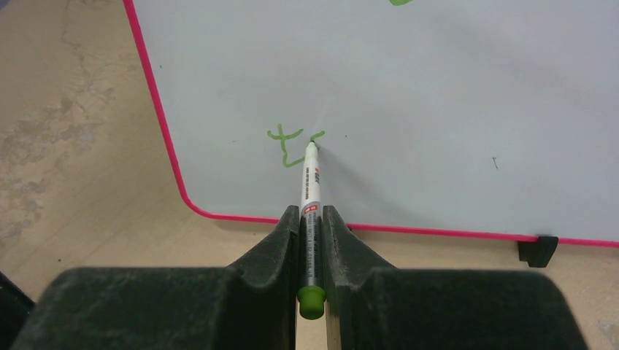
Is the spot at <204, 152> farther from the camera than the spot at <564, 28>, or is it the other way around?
spot at <204, 152>

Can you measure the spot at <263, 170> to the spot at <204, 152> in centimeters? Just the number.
4.6

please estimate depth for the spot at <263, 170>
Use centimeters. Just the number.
23.8

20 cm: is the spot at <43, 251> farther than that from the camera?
Yes

